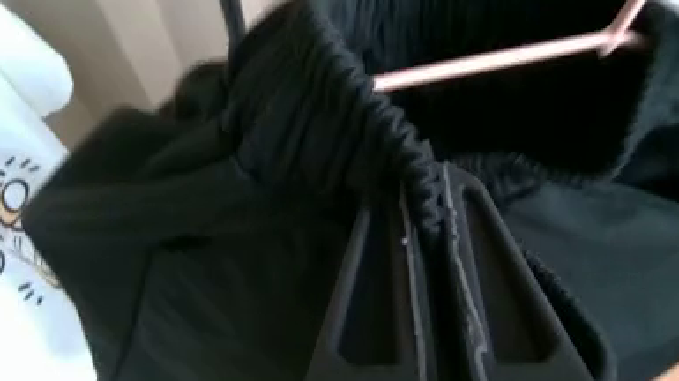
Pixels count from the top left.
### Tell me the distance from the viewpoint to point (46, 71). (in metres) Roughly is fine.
0.62

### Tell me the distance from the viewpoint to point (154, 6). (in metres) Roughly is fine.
1.07

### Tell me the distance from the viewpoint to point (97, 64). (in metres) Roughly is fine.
1.07

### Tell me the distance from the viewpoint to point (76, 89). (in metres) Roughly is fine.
1.08

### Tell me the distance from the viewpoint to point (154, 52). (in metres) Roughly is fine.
1.14

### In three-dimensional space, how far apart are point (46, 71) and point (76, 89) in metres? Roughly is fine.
0.50

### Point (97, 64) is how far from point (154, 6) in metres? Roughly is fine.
0.15

